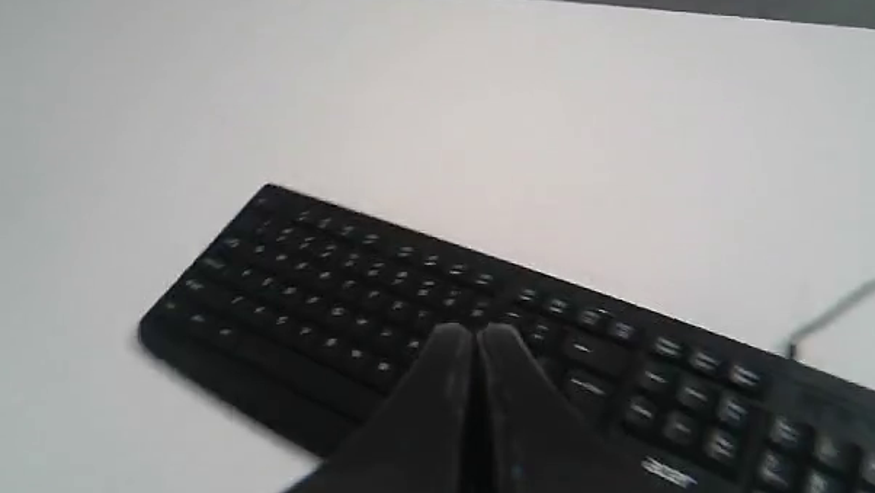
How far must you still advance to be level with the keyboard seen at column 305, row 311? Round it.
0.29 meters.

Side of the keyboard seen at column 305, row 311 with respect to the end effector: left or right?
Left.

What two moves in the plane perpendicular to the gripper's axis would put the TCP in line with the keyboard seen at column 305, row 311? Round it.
0.09 meters to the left, then 0.13 meters down.

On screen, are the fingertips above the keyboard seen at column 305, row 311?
No.

